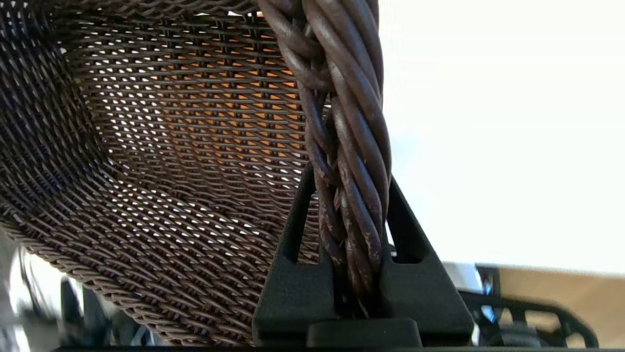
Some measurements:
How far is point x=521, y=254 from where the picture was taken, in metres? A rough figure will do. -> Approximately 0.41 metres.
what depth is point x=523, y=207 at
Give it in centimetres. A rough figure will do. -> Approximately 40 centimetres.
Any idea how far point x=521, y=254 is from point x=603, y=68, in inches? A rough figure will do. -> Approximately 9 inches.
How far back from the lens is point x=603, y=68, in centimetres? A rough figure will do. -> Approximately 35 centimetres.
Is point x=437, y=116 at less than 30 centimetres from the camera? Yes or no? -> No.
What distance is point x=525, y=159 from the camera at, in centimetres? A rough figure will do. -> Approximately 40 centimetres.
